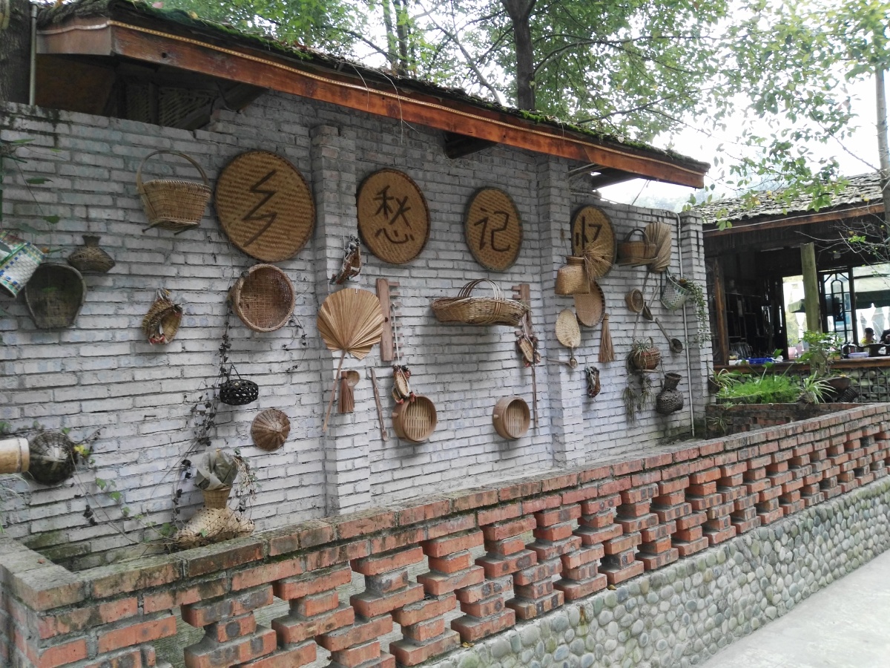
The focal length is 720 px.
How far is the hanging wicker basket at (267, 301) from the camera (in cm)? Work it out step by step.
Edges: (263, 263), (263, 332)
Actual size: about 38.9 cm
Size in pixels = 332 - 263 = 69 px
Distance = focal length * actual size / size in pixels = 720 * 38.9 / 69 = 405.9 cm
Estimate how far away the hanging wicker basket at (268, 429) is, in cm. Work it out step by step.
Edges: (270, 408), (270, 451)
Actual size: about 24.8 cm
Size in pixels = 451 - 408 = 43 px
Distance = focal length * actual size / size in pixels = 720 * 24.8 / 43 = 415.3 cm
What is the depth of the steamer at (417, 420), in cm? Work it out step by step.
Edges: (414, 393), (414, 442)
Actual size: about 32.3 cm
Size in pixels = 442 - 393 = 49 px
Distance = focal length * actual size / size in pixels = 720 * 32.3 / 49 = 474.6 cm
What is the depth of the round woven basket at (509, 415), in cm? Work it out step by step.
Edges: (511, 396), (511, 439)
Actual size: about 32.2 cm
Size in pixels = 439 - 396 = 43 px
Distance = focal length * actual size / size in pixels = 720 * 32.2 / 43 = 539.2 cm
